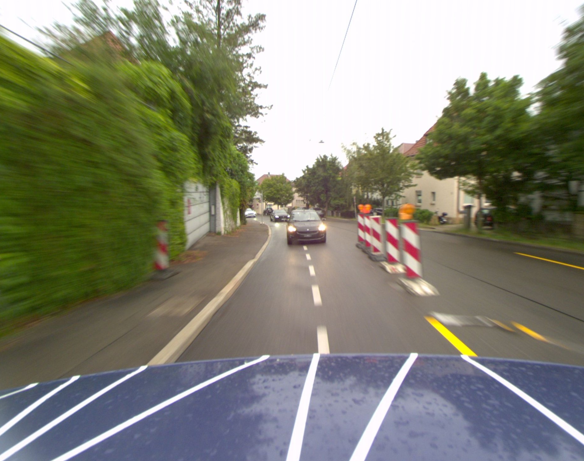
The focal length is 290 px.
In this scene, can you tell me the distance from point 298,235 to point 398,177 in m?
15.1

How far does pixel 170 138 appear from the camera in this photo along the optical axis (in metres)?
7.38

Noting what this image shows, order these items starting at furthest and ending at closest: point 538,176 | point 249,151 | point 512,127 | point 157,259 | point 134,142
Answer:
point 249,151 → point 538,176 → point 512,127 → point 157,259 → point 134,142

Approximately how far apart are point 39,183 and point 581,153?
43.0 ft

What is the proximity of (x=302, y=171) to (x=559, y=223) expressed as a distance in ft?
125

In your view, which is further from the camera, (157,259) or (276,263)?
(276,263)

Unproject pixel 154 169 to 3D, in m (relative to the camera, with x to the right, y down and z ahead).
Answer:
(-2.73, -1.24, 5.98)

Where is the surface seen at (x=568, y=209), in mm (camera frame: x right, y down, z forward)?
(12609, -941, 11967)

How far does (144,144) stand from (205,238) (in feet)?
25.2

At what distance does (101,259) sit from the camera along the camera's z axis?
4783 mm

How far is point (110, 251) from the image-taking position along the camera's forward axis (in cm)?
484

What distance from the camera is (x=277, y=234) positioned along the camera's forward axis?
18015mm

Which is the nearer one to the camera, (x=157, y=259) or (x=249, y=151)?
(x=157, y=259)

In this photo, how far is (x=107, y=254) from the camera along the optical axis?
15.8 ft

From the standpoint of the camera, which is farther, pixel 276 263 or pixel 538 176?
pixel 538 176

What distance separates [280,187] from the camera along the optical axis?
2344 inches

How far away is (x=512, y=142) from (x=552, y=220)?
23.8ft

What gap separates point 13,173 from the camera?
367cm

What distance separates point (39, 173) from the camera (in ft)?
12.8

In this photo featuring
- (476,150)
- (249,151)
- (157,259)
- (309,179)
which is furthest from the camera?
(309,179)

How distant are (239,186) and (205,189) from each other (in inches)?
298

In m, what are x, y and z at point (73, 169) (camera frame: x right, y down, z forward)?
(-3.02, -0.86, 4.26)

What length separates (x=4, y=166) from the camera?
370cm
